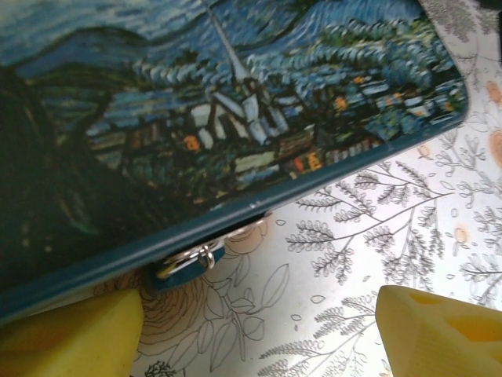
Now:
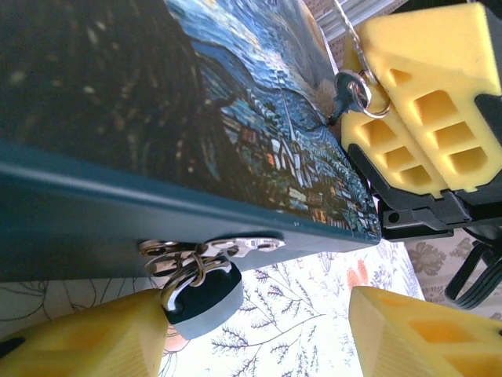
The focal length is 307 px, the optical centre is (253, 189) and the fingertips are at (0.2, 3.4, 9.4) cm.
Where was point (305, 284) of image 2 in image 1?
[413, 165]
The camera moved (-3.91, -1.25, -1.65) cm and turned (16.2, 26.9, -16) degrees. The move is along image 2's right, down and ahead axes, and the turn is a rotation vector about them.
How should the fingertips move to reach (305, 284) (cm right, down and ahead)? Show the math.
Match in image 1: (413, 165)
Lens distortion: small
Without the rotation = (413, 165) rotated by (-16.2, -26.9, 16) degrees = (248, 273)
Parallax in x = 248 − 305 = -57 px
Pixels from centre = 248 − 253 = -5 px
Depth = (focal length × move right − pixels from centre × move ahead) ÷ parallax = (307 × (-3.91) − (-5) × (-1.65)) ÷ (-57) = (-1200.37 − 8.25) ÷ (-57) = -1208.62 ÷ (-57) = 21.2 cm
Right of the camera = (x − centre x) × depth ÷ focal length = (305 − 253) × 21.2 ÷ 307 = 3.6 cm
Down from the camera = (y − centre y) × depth ÷ focal length = (284 − 189) × 21.2 ÷ 307 = 6.6 cm
Offset = (right, down, depth) − fingertips = (3.6, 6.6, 21.2) − (0.2, 3.4, 9.4) = (3.4, 3.2, 11.8) cm
Would the fingertips close on that exact spot? no
